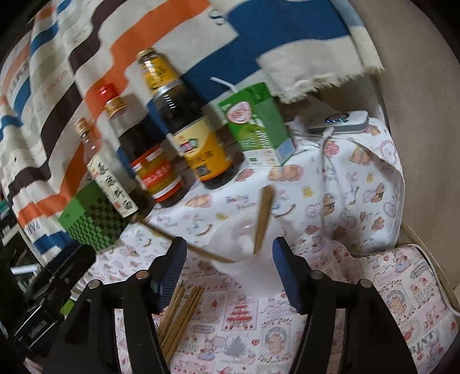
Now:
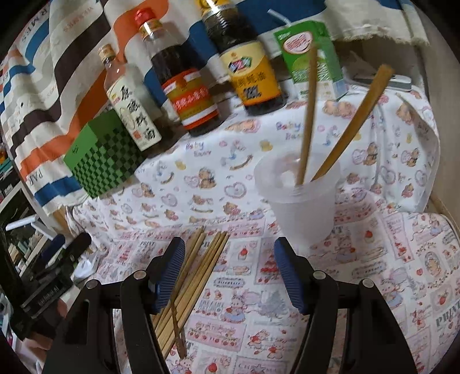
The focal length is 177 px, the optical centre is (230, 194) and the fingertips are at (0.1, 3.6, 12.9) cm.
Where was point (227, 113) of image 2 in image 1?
[192, 180]
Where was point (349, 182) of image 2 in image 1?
[309, 233]
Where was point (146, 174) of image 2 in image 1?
[129, 239]
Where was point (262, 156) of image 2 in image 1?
[220, 224]
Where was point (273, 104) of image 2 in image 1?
[224, 176]
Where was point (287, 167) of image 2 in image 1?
[244, 231]
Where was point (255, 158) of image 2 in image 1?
[215, 225]
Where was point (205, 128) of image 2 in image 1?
[172, 200]
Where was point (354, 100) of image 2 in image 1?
[301, 159]
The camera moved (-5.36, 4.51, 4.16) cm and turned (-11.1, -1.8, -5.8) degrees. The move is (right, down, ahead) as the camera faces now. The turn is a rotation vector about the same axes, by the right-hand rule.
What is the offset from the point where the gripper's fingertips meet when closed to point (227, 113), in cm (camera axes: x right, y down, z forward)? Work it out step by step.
Same point in image 1: (192, 180)
Lens distortion: too large to triangulate
Depth ≈ 29.9 cm
Right of the camera ≈ -0.4 cm
Down from the camera ≈ -14.8 cm
Offset = (right, down, depth) − fingertips = (-0.4, -14.8, 29.9) − (0.1, 3.6, 12.9) = (-0.5, -18.4, 17.0) cm
Between the fingers? no
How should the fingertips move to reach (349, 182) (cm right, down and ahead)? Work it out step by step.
Same point in image 1: (309, 233)
Lens distortion: too large to triangulate
Depth ≈ 23.6 cm
Right of the camera ≈ 19.2 cm
Down from the camera ≈ -1.8 cm
Offset = (right, down, depth) − fingertips = (19.2, -1.8, 23.6) − (0.1, 3.6, 12.9) = (19.1, -5.4, 10.7) cm
Between the fingers? no
